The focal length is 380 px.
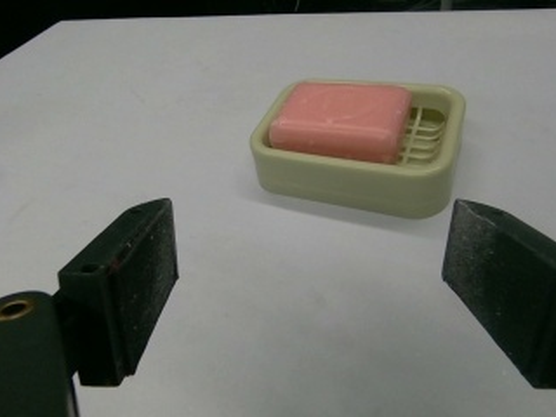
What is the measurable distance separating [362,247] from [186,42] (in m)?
0.349

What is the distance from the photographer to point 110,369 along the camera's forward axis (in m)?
0.070

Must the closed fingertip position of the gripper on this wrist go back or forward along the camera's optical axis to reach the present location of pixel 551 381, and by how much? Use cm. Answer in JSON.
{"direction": "back", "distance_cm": 4.2}

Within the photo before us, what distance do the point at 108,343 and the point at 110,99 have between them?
374 millimetres

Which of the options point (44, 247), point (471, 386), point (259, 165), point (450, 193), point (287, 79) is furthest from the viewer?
point (287, 79)

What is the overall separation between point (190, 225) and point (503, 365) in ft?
0.609

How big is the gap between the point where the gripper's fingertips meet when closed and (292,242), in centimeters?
11.0

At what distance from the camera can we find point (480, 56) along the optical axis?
30.3cm

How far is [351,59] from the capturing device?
340 mm

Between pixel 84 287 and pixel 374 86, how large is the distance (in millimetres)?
210

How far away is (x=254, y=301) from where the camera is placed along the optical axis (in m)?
0.202

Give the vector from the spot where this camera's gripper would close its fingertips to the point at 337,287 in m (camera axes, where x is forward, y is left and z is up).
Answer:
(0.084, -0.022, -0.035)

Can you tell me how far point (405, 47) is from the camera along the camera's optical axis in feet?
1.096

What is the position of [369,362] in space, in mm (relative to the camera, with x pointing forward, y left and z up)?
(169, -41, -69)

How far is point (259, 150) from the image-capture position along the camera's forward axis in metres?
0.231

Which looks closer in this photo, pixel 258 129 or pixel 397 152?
pixel 397 152

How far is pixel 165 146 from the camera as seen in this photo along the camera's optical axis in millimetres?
311

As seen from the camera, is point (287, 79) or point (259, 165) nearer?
point (259, 165)

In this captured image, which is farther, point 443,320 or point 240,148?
point 240,148

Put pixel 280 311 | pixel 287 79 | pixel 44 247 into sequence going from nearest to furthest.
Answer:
pixel 280 311
pixel 44 247
pixel 287 79

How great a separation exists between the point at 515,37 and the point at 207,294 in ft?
1.050

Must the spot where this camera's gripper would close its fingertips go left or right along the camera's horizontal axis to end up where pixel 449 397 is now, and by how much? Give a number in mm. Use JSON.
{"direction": "right", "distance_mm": 61}

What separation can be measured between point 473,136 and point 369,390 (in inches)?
6.94

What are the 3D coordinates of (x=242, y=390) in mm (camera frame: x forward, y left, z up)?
(173, 16, -83)

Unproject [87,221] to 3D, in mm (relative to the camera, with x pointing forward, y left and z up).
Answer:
(272, 137, -9)

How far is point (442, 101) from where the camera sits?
0.766ft

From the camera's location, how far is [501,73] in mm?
284
